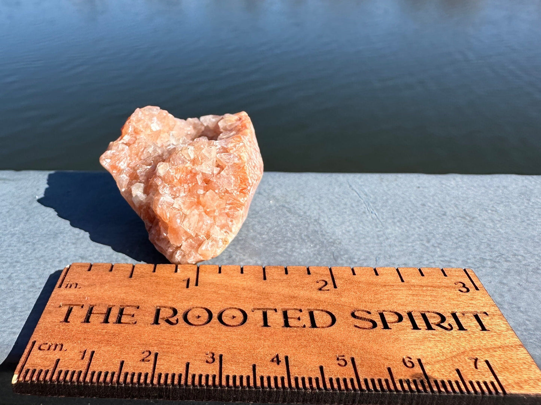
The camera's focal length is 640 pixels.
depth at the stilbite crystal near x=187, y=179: 0.12m.
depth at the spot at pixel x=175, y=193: 0.12m.
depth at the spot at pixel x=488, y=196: 0.15m.
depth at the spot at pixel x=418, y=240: 0.14m.
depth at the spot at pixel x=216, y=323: 0.11m.
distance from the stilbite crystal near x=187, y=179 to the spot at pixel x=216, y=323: 0.03m.
